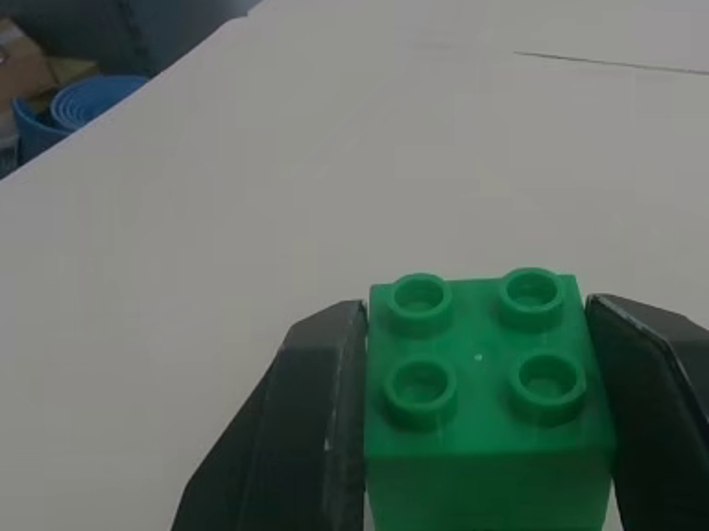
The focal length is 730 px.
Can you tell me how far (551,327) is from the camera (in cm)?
9.6

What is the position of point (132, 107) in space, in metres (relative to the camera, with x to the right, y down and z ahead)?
(-0.079, -0.056, 0.264)

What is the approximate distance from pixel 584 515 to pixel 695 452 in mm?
33

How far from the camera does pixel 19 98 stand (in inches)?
35.37

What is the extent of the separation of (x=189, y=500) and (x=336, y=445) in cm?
1.4

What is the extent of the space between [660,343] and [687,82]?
16.1 centimetres

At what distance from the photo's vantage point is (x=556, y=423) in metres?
0.085

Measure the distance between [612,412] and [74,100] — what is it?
86.5cm

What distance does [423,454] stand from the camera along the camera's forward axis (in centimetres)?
8.5

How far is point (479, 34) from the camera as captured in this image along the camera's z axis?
10.23 inches

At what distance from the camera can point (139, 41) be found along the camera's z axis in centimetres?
93.9

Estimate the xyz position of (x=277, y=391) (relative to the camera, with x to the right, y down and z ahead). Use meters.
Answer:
(-0.008, 0.013, 0.073)

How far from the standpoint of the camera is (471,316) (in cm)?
10.0

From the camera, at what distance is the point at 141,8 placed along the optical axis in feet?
3.046

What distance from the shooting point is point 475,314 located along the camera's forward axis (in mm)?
101

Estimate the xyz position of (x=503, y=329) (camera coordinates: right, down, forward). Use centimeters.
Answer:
(2.0, 0.9, 9.8)

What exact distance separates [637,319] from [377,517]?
4.2 cm
